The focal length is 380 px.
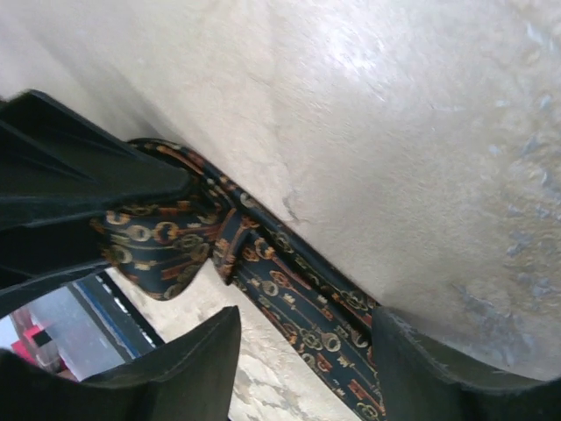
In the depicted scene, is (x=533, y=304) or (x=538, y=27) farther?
(x=533, y=304)

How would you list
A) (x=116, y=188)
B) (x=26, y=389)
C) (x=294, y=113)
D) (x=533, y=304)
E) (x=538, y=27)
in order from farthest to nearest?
(x=116, y=188) > (x=294, y=113) > (x=533, y=304) > (x=538, y=27) > (x=26, y=389)

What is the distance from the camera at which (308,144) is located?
139mm

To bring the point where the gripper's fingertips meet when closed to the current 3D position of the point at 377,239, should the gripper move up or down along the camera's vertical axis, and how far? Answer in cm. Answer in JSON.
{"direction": "up", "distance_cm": 2.8}

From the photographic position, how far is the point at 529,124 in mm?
89

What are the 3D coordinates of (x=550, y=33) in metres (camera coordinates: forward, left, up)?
(0.079, -0.059, 0.039)

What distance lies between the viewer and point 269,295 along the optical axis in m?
0.186

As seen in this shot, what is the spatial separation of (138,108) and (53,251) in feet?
0.273

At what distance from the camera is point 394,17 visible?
3.93 inches

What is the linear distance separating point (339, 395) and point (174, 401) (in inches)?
5.30

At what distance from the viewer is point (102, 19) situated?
0.641 feet

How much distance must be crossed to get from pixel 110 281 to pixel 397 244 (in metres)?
0.332

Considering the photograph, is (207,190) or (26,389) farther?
(207,190)

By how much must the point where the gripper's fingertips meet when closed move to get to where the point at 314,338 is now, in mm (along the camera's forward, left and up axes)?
(32, -6, -22)

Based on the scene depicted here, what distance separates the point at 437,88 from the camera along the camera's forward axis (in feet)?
0.328

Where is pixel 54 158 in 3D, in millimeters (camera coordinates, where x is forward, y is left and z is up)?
(165, 93, 22)

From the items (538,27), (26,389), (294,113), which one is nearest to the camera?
(26,389)

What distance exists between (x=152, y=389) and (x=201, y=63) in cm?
13.3

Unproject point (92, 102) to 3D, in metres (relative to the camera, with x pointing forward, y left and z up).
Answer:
(0.242, 0.114, 0.066)

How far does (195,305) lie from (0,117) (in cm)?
16.2

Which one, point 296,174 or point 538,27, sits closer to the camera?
point 538,27

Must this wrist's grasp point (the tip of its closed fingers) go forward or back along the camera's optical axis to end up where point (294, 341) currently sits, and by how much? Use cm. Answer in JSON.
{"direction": "forward", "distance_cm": 4.4}

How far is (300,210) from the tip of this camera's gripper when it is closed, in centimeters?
4.0

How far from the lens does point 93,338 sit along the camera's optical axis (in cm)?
52.8

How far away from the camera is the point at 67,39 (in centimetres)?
22.8

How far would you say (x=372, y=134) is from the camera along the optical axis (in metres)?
0.120

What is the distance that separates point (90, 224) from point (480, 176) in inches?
6.87
